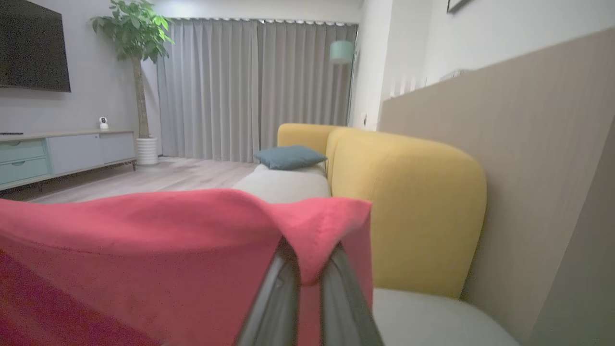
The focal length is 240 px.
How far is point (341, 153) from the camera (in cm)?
122.9
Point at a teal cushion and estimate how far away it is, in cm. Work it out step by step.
Pixel: (282, 157)
Endpoints: (259, 160), (324, 155)
Size in the image = √((324 − 259)² + (160 − 155)²) = 65 px
True size ≈ 51.1 cm
Depth = focal length × true size / size in the image = 240 × 51.1 / 65 = 188.7 cm
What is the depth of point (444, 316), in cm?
45.4
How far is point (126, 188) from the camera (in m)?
2.19
